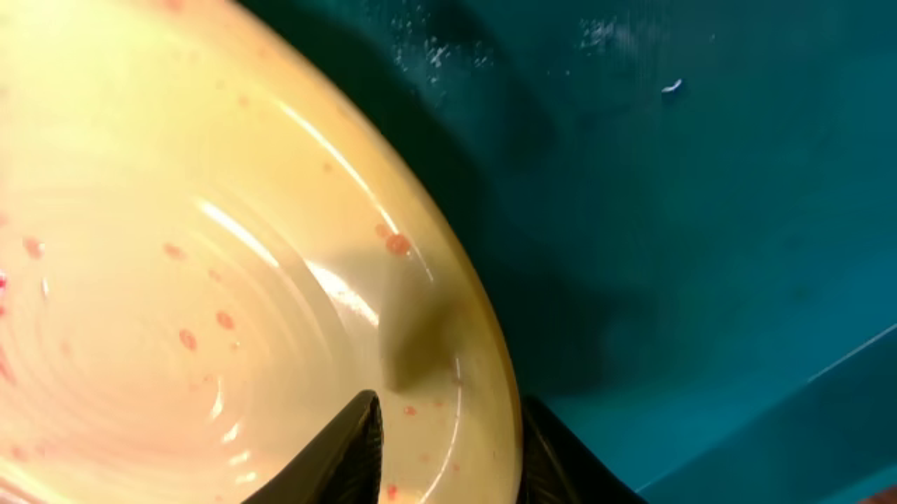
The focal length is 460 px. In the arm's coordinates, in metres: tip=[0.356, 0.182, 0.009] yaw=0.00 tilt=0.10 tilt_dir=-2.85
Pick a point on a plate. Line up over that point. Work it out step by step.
Plate: at (238, 280)
Spot straight below the gripper: (444, 409)
Offset right in the image ≈ -0.043 m
Offset up in the image ≈ 0.026 m
Image right, in the arm's axes = (cos(yaw), sin(yaw)) = (cos(0.00), sin(0.00)) = (1.000, 0.000)
Image up, in the arm's axes = (-sin(yaw), cos(yaw)) = (0.000, 1.000)
Move = offset right × image right + offset up × image up = -0.043 × (1.000, 0.000) + 0.026 × (0.000, 1.000) = (-0.043, 0.026) m
Goal = tip + move = (0.356, 0.182) + (-0.043, 0.026) = (0.313, 0.208) m
Length of the move = √((-0.043)² + 0.026²) = 0.050 m
Lined up before moving (within 0.02 m)? 0.050 ≥ 0.02, so no
